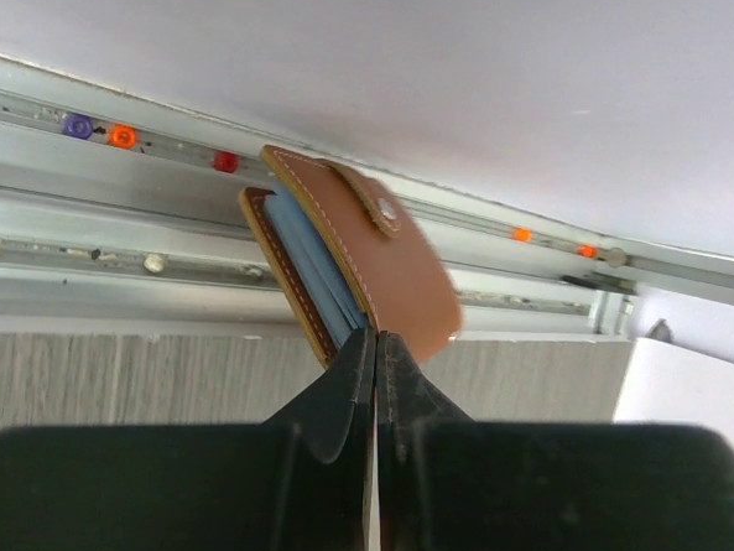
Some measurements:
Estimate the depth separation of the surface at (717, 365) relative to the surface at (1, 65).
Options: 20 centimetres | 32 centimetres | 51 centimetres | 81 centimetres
20 centimetres
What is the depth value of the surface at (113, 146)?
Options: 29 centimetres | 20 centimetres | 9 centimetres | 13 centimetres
20 centimetres
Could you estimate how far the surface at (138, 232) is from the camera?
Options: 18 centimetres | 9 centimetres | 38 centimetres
18 centimetres
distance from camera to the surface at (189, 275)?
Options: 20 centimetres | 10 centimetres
20 centimetres
